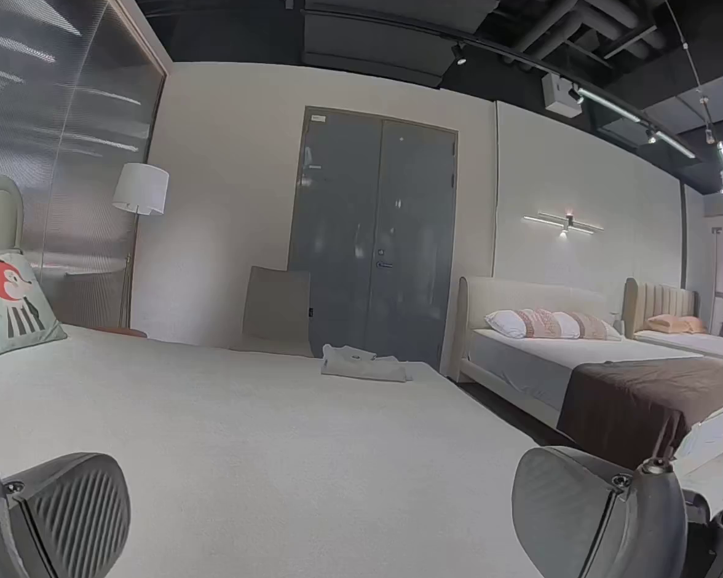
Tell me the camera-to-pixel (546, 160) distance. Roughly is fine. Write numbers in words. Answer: three hundred twenty-eight centimetres
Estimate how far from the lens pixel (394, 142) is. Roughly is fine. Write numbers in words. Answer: three hundred centimetres
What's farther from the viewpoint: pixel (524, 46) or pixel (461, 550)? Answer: pixel (524, 46)
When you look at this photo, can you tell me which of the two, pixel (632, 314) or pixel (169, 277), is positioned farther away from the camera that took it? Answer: pixel (632, 314)
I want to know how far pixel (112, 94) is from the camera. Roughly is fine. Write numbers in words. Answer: one hundred eighty-three centimetres
